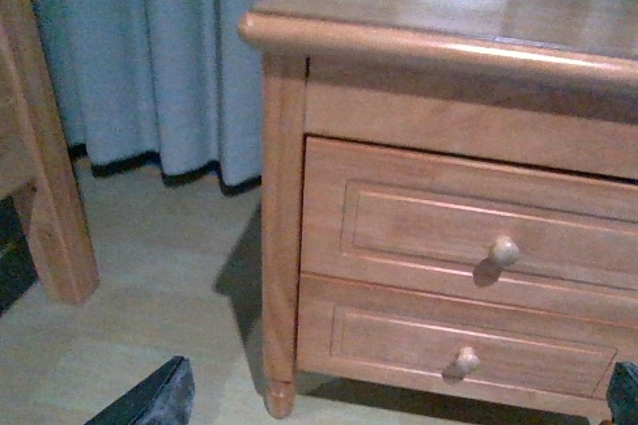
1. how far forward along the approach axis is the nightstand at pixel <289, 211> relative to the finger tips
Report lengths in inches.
Around 14.1 in to go.
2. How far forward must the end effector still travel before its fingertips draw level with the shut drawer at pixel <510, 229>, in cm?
Approx. 33.6 cm.
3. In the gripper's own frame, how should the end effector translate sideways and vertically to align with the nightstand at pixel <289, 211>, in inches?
Shift 2.6 in left and 4.8 in down.
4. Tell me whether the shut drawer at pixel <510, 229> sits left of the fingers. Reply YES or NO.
NO
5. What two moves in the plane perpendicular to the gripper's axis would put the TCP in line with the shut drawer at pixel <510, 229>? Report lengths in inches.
Shift 5.1 in right and 5.0 in down.
